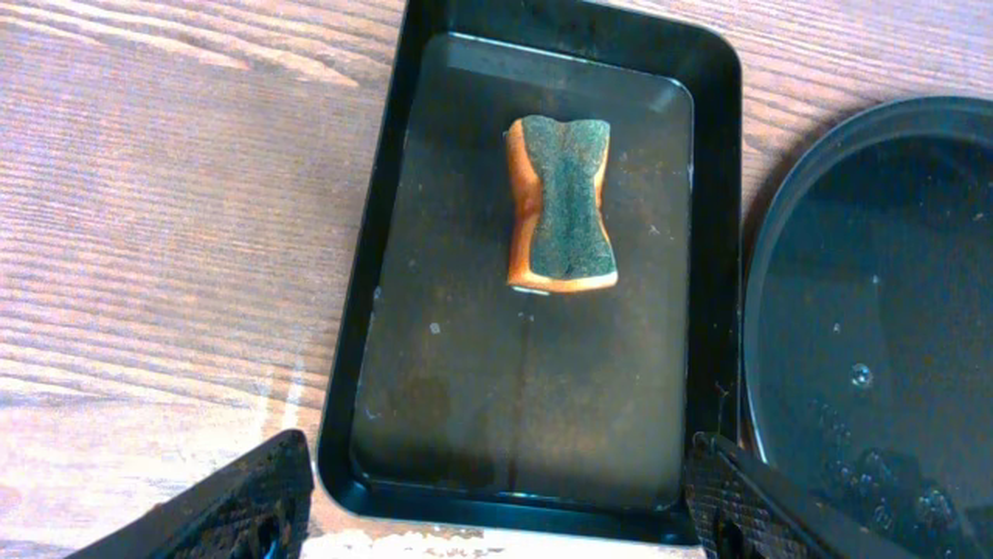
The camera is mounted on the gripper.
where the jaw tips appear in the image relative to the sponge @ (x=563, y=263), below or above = Below.
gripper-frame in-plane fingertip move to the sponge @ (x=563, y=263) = Right 3 cm, down 3 cm.
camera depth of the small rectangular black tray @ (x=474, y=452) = 25 cm.
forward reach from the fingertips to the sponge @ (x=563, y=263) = 16 cm.
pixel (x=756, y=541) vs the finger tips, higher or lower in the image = Lower.
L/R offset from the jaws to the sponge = Right 3 cm.
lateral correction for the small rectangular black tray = Left.
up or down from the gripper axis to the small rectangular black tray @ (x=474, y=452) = Down.
